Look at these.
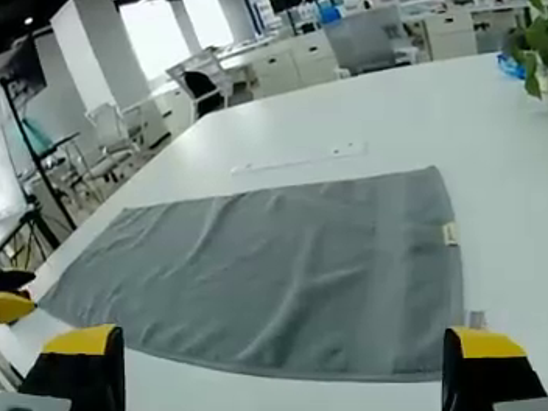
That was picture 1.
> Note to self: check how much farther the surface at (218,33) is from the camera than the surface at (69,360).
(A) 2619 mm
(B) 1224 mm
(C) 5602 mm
C
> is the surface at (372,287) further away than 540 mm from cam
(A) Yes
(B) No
B
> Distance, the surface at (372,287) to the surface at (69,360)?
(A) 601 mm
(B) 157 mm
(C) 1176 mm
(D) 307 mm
D
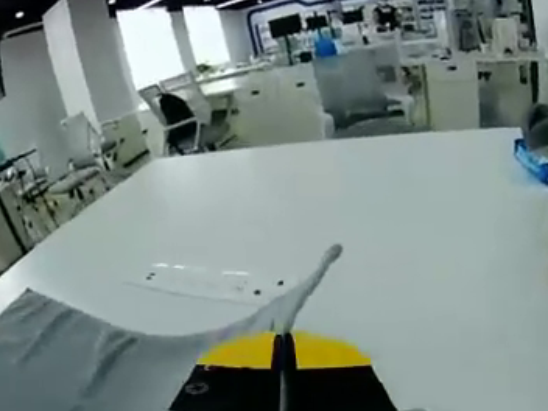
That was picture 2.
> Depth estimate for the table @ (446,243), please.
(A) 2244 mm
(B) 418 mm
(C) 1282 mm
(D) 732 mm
B
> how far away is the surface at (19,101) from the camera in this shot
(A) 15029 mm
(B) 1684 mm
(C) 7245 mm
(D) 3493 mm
D
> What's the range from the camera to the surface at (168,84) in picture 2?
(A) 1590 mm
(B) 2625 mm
B
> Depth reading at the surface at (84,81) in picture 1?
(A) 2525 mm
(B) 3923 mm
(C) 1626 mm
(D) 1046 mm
B
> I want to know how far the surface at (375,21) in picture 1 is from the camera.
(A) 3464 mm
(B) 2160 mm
B
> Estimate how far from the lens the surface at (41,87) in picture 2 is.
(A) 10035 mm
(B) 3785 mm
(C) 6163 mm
B
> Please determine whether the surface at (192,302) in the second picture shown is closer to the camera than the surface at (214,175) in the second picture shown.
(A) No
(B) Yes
B
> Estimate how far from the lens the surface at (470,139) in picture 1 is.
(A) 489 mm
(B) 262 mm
A
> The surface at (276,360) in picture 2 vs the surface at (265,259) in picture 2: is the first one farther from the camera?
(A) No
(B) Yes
A
